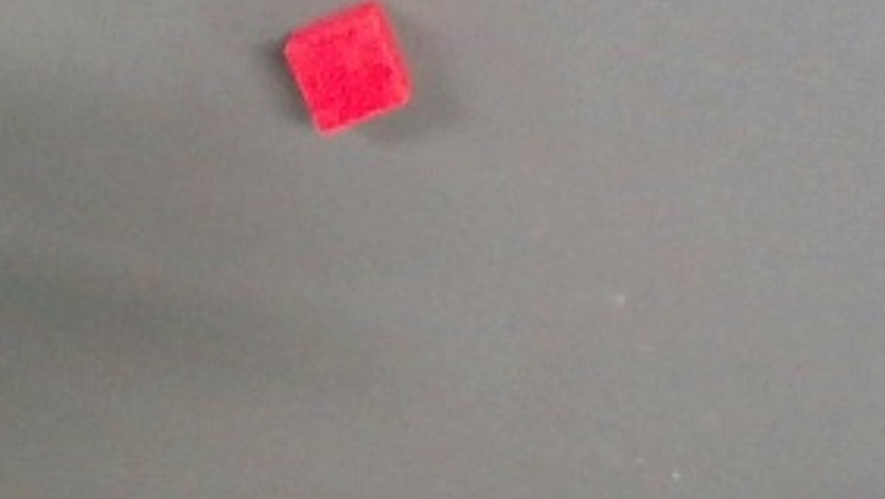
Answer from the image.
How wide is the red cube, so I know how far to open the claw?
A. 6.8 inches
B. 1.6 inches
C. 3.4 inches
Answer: B
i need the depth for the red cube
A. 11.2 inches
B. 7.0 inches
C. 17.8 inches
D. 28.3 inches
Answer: C
